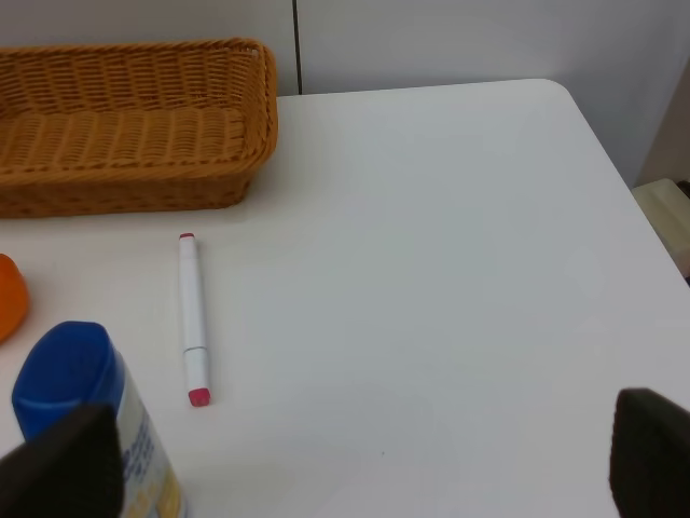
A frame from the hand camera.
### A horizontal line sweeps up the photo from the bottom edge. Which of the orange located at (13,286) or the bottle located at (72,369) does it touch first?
the bottle

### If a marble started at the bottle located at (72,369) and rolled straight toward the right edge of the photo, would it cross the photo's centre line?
yes

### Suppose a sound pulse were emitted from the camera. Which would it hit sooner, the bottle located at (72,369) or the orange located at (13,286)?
the bottle

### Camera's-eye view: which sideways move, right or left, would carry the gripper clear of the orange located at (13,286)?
right

